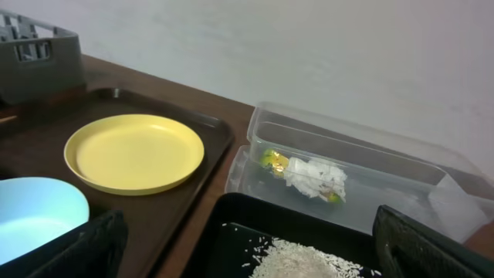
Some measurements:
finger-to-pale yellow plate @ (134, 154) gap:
322 millimeters
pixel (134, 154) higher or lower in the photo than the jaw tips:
higher
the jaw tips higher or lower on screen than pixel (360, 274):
higher
